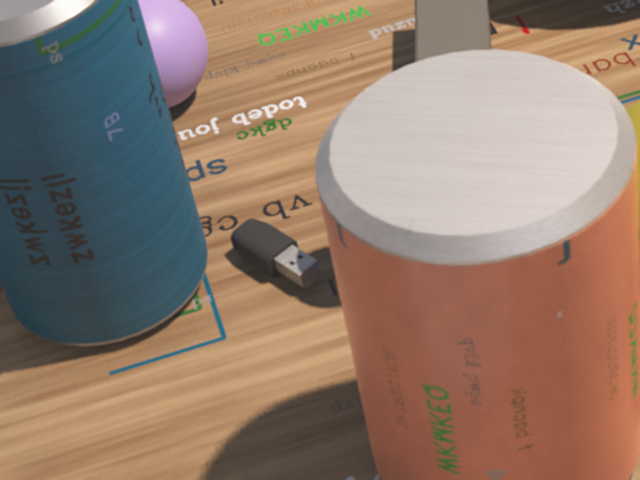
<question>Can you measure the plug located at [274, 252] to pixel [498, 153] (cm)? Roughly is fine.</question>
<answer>15 centimetres</answer>
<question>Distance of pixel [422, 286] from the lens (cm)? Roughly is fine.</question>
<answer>34 centimetres</answer>
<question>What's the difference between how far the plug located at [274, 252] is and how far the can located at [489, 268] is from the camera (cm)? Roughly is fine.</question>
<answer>15 centimetres</answer>
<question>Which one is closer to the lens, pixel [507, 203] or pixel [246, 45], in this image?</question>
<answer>Pixel [507, 203]</answer>
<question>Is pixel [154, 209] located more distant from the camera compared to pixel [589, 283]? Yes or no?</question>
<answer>Yes</answer>
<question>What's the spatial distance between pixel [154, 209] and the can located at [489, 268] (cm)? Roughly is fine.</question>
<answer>15 centimetres</answer>
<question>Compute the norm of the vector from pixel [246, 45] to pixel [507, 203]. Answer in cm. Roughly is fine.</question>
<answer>27 centimetres</answer>
